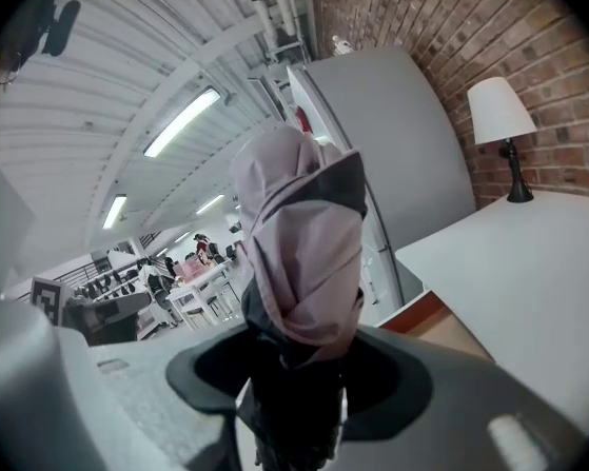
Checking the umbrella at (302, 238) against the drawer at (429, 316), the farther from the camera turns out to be the drawer.
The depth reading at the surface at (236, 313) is 2.207 meters.
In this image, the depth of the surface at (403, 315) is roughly 0.400 meters.
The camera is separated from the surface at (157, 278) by 2.796 meters.
